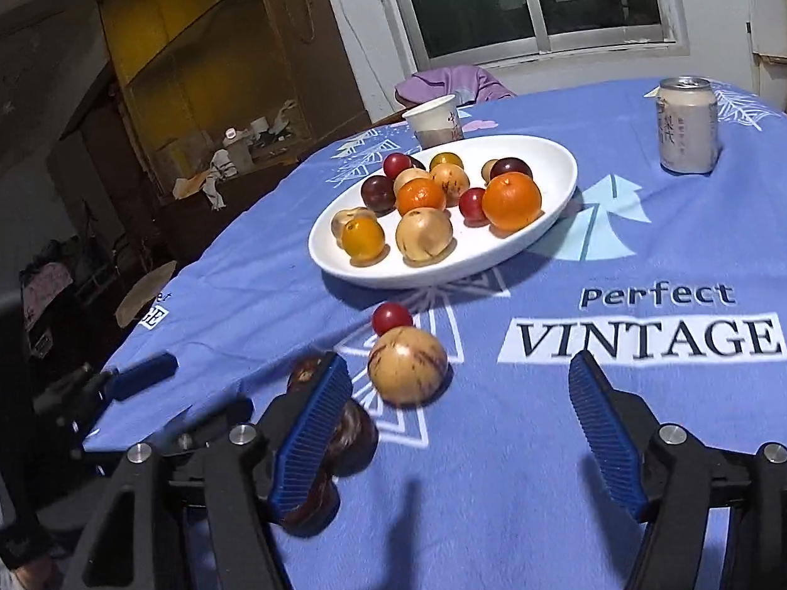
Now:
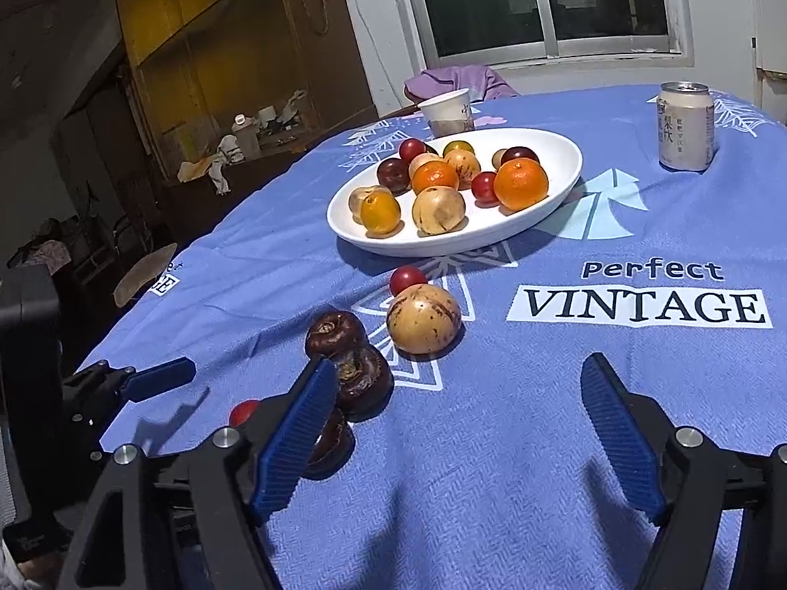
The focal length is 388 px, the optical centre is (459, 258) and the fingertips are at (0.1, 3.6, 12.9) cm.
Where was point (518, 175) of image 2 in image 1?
[507, 193]
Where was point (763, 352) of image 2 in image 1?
[779, 389]
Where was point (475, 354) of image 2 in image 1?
[464, 403]
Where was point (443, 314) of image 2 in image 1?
[426, 362]
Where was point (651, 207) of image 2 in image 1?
[654, 219]
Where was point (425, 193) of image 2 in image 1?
[409, 217]
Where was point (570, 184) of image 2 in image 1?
[566, 196]
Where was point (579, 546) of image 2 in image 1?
out of view
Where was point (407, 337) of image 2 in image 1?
[389, 388]
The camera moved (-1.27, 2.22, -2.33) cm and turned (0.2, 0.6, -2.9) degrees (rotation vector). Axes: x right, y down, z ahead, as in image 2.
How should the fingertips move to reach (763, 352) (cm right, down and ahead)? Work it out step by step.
In image 1: (779, 389)
Lens distortion: too large to triangulate
Depth ≈ 16.1 cm
Right of the camera ≈ 16.8 cm
Down from the camera ≈ 5.2 cm
Offset = (right, down, depth) − fingertips = (16.8, 5.2, 16.1) − (0.1, 3.6, 12.9) = (16.7, 1.6, 3.2) cm
Is that point where the fingertips would close? no
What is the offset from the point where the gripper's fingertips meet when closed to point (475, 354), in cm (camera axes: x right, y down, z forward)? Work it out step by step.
In image 1: (464, 403)
Lens distortion: too large to triangulate
Depth ≈ 22.0 cm
Right of the camera ≈ 0.9 cm
Down from the camera ≈ 5.6 cm
Offset = (right, down, depth) − fingertips = (0.9, 5.6, 22.0) − (0.1, 3.6, 12.9) = (0.8, 2.0, 9.1) cm
Is that point where the fingertips would close? no
